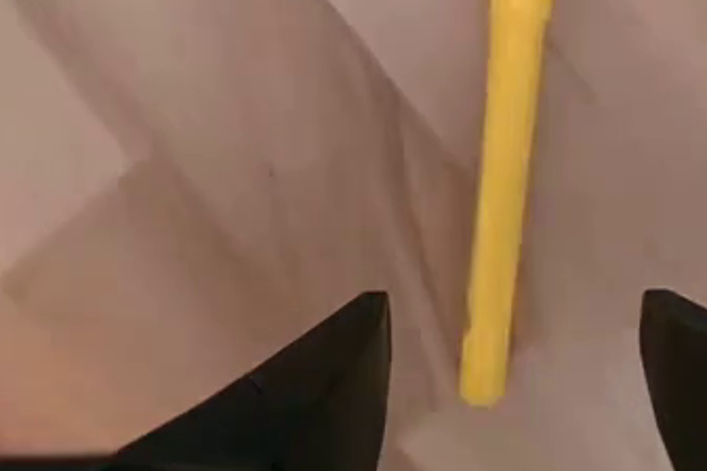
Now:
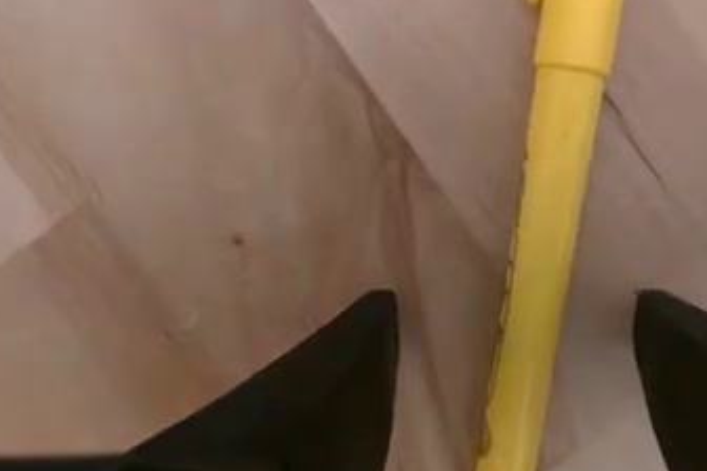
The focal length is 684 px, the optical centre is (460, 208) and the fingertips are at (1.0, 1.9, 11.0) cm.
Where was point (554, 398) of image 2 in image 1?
[523, 278]
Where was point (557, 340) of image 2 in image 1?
[521, 225]
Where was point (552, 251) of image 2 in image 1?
[511, 154]
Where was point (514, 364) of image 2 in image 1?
[486, 248]
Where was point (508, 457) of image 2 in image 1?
[486, 327]
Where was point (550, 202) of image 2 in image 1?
[507, 118]
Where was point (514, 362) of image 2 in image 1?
[486, 247]
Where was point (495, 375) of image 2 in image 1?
[472, 260]
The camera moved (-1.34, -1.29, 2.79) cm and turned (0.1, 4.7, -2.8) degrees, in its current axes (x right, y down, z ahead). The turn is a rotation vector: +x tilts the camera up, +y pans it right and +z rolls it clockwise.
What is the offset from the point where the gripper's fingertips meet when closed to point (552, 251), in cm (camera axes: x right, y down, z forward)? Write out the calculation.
Same point in image 1: (511, 154)
Lens distortion: small
Without the rotation = (511, 154) rotated by (-0.1, -4.7, 2.8) degrees = (457, 157)
Disparity in x = 457 - 552 = -95 px
Pixels from centre = 457 - 460 = -3 px
Depth = (focal length * move right - pixels from centre * move ahead) / disparity = (684 * (-1.34) - (-3) * 2.79) / (-95) = (-916.56 - (-8.37)) / (-95) = -908.19 / (-95) = 9.6 cm
Right of the camera = (x - centre x) * depth / focal length = (552 - 460) * 9.6 / 684 = 1.3 cm
Down from the camera = (y - centre y) * depth / focal length = (251 - 208) * 9.6 / 684 = 0.6 cm
From the fingertips = (right, down, depth) - fingertips = (1.3, 0.6, 9.6) - (1.0, 1.9, 11.0) = (0.3, -1.3, -1.4) cm
Between the fingers? maybe
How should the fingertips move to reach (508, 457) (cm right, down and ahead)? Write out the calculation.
Same point in image 1: (486, 327)
Lens distortion: small
Without the rotation = (486, 327) rotated by (-0.1, -4.7, 2.8) degrees = (424, 328)
Disparity in y = 328 - 457 = -129 px
Pixels from centre = 328 - 208 = 120 px
Depth = (focal length * move down - pixels from centre * move ahead) / disparity = (684 * (-1.29) - 120 * 2.79) / (-129) = (-882.36 - 334.8) / (-129) = -1217.16 / (-129) = 9.4 cm
Right of the camera = (x - centre x) * depth / focal length = (508 - 460) * 9.4 / 684 = 0.7 cm
Down from the camera = (y - centre y) * depth / focal length = (457 - 208) * 9.4 / 684 = 3.4 cm
From the fingertips = (right, down, depth) - fingertips = (0.7, 3.4, 9.4) - (1.0, 1.9, 11.0) = (-0.3, 1.5, -1.6) cm
Between the fingers? yes
